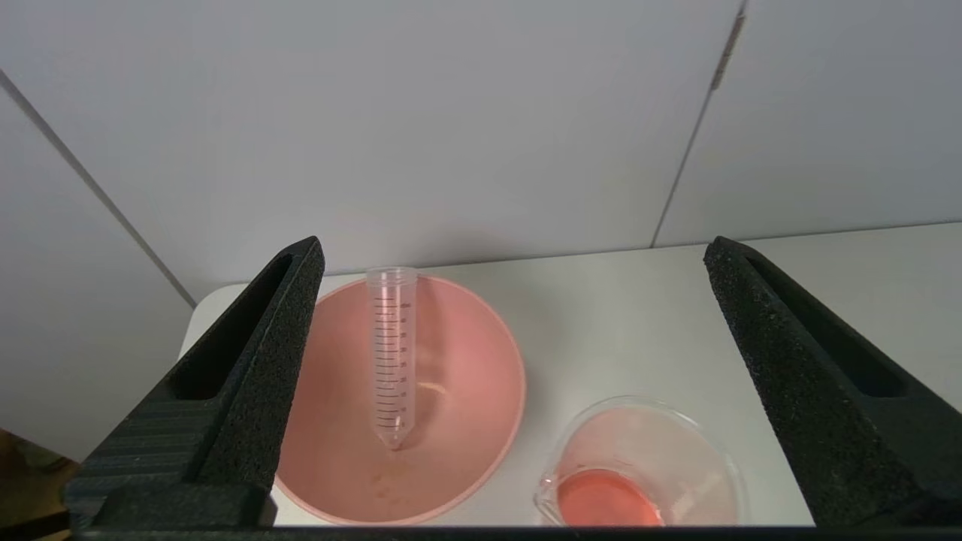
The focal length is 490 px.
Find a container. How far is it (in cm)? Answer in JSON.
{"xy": [646, 466], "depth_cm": 29.2}
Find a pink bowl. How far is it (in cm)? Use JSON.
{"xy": [470, 376], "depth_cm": 32.2}
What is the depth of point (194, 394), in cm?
7.5
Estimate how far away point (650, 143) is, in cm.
33.1
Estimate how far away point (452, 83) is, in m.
0.282
